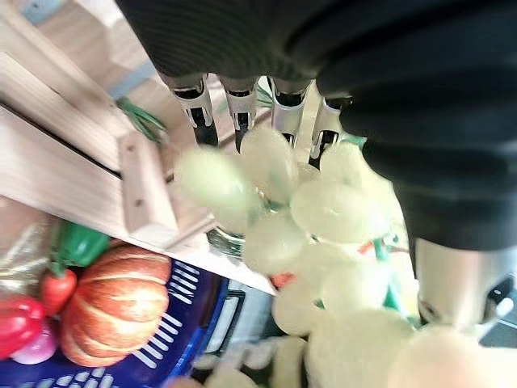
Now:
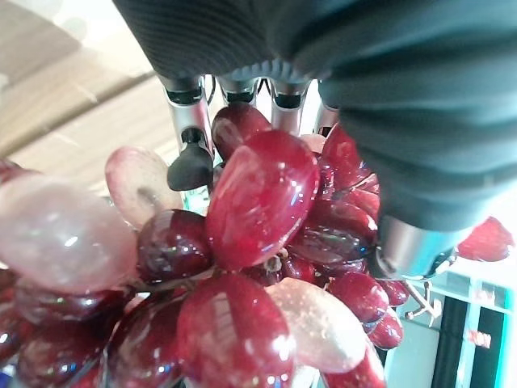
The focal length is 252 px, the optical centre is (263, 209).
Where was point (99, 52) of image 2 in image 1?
hidden
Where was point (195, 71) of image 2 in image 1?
on the gripper
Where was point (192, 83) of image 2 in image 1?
on the gripper
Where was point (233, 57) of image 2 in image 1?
on the gripper
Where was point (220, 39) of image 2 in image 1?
on the gripper
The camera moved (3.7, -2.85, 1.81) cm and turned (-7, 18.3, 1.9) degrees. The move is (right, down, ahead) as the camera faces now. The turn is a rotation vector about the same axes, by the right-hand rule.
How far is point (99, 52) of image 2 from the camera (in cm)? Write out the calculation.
In image 1: hidden, so can't triangulate
Depth by eye ~ 20.2 cm
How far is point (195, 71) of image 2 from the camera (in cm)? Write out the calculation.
In image 1: it moves with the camera, so can't triangulate
Depth by eye ~ 7.7 cm
